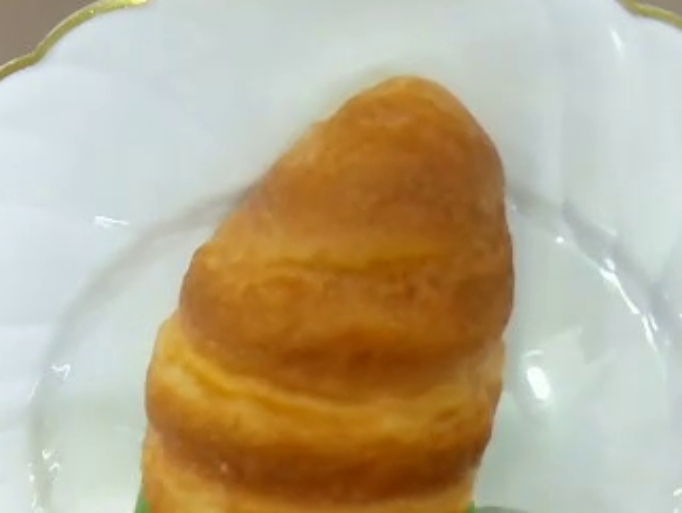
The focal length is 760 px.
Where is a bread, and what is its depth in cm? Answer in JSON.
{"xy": [322, 374], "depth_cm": 10.3}
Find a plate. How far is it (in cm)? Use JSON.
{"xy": [676, 414], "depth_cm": 13.9}
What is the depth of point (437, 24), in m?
0.109
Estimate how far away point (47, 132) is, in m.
0.122
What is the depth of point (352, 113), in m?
0.102
